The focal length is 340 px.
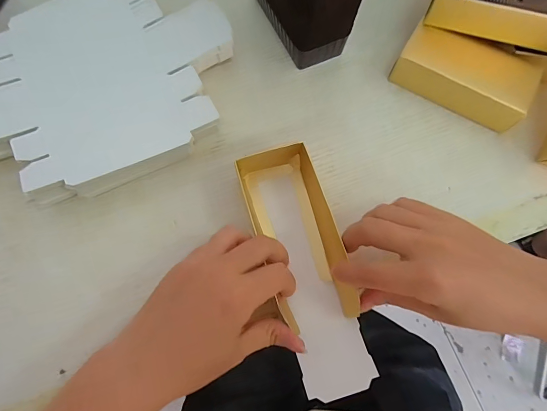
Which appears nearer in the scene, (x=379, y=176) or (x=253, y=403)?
(x=379, y=176)

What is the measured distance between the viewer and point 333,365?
0.804ft

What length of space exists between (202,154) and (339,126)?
12.7cm

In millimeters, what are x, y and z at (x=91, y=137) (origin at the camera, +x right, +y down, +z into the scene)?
(-156, -59, 286)

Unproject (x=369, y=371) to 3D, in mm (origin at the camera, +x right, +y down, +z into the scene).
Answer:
(68, 118, 242)

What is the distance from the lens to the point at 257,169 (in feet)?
0.946

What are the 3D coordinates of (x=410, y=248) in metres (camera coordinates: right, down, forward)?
(0.082, 0.025, 0.205)

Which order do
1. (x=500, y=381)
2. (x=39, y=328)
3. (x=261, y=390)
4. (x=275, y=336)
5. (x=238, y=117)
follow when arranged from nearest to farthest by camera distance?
(x=275, y=336) < (x=39, y=328) < (x=238, y=117) < (x=261, y=390) < (x=500, y=381)

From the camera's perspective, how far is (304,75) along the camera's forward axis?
0.324 m

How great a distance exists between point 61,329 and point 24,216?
0.324 feet

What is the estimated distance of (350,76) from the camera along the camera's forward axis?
1.075 ft

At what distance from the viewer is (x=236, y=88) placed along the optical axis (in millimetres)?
317

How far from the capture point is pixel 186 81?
29.5cm

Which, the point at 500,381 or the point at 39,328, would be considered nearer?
the point at 39,328

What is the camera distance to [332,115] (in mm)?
317

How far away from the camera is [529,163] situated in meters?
0.302

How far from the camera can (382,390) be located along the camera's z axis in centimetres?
35.9

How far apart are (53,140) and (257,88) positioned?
17.9 cm

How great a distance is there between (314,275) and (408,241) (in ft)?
0.282

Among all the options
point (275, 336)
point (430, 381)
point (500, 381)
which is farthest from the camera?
point (500, 381)

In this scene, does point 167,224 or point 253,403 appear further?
point 253,403

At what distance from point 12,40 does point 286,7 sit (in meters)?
0.250

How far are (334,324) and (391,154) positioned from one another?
155mm
